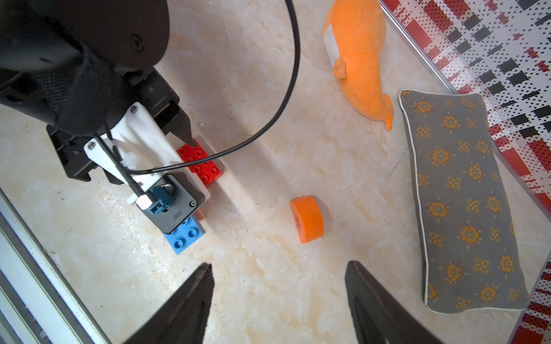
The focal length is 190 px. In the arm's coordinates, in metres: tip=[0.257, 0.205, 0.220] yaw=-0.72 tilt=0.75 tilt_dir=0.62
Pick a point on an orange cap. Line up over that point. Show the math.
Orange cap: pixel (307, 214)
Spot straight below the gripper: (250, 242)
Gap right in the image ≈ 0.078 m
Gap up in the image ≈ 0.040 m
Image right, in the arm's axes = (cos(yaw), sin(yaw)) = (cos(-0.72), sin(-0.72)) = (0.752, -0.659)
Image up, in the arm's axes = (-sin(yaw), cos(yaw)) = (0.659, 0.752)
Move = gap right × image right + gap up × image up = 0.078 × (0.752, -0.659) + 0.040 × (0.659, 0.752) = (0.085, -0.021) m
New position = tip + move = (0.257, 0.205) + (0.085, -0.021) = (0.342, 0.184) m
Distance to move = √(0.085² + (-0.021)²) = 0.088 m
Lined up before the move (within 0.02 m)? 0.088 ≥ 0.02, so no
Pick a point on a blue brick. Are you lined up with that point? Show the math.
Blue brick: pixel (190, 231)
Spot straight below the gripper: (250, 242)
Gap right in the image ≈ -0.070 m
Gap up in the image ≈ 0.018 m
Image right, in the arm's axes = (cos(yaw), sin(yaw)) = (cos(-0.72), sin(-0.72)) = (0.752, -0.659)
Image up, in the arm's axes = (-sin(yaw), cos(yaw)) = (0.659, 0.752)
Move = gap right × image right + gap up × image up = -0.070 × (0.752, -0.659) + 0.018 × (0.659, 0.752) = (-0.041, 0.060) m
New position = tip + move = (0.257, 0.205) + (-0.041, 0.060) = (0.216, 0.265) m
Distance to move = √((-0.041)² + 0.060²) = 0.073 m
Lined up (within 0.02 m)? 0.073 ≥ 0.02, so no
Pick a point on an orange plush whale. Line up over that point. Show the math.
Orange plush whale: pixel (354, 27)
Spot straight below the gripper: (250, 242)
Gap right in the image ≈ 0.145 m
Gap up in the image ≈ 0.307 m
Image right, in the arm's axes = (cos(yaw), sin(yaw)) = (cos(-0.72), sin(-0.72)) = (0.752, -0.659)
Image up, in the arm's axes = (-sin(yaw), cos(yaw)) = (0.659, 0.752)
Move = gap right × image right + gap up × image up = 0.145 × (0.752, -0.659) + 0.307 × (0.659, 0.752) = (0.311, 0.135) m
New position = tip + move = (0.257, 0.205) + (0.311, 0.135) = (0.568, 0.340) m
Distance to move = √(0.311² + 0.135²) = 0.339 m
Lined up before the move (within 0.02 m)? 0.339 ≥ 0.02, so no
